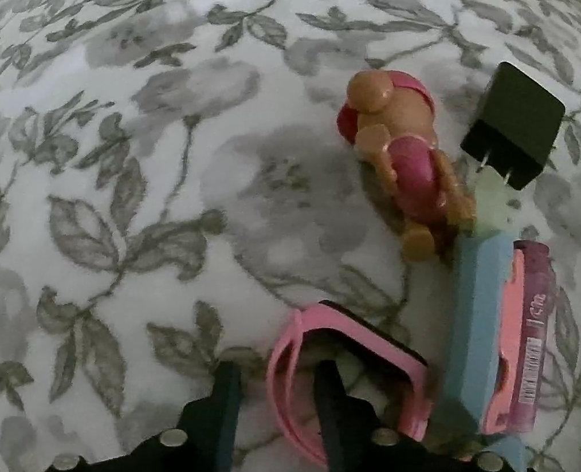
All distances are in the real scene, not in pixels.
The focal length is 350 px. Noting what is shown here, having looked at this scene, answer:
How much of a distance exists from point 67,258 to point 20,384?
63 mm

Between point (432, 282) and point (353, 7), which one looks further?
point (353, 7)

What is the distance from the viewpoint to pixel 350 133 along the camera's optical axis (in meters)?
0.143

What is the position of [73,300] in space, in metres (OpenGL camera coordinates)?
(-0.091, -0.025, -0.126)

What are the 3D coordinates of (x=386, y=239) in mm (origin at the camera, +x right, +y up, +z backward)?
(37, -1, -133)

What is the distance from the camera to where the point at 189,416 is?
0.083 metres

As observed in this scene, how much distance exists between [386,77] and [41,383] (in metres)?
0.185

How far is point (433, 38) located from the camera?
0.175m

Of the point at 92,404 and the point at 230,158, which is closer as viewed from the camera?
the point at 92,404

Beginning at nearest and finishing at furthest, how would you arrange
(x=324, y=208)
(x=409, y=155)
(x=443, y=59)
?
(x=409, y=155)
(x=324, y=208)
(x=443, y=59)

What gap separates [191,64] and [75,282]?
4.91 inches

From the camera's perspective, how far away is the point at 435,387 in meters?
0.103

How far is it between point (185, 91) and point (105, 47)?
0.078 metres

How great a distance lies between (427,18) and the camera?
0.182 metres

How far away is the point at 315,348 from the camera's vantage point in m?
0.119

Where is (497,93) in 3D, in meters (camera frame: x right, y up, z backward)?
(0.093, 0.067, -0.130)

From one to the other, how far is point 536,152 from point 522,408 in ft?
0.340

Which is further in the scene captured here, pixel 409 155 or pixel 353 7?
pixel 353 7

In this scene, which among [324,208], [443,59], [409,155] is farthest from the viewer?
[443,59]

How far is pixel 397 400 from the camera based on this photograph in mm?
113

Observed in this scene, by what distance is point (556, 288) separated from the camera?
0.126m

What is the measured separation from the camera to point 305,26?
0.584 feet

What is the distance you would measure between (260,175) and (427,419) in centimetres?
11.2
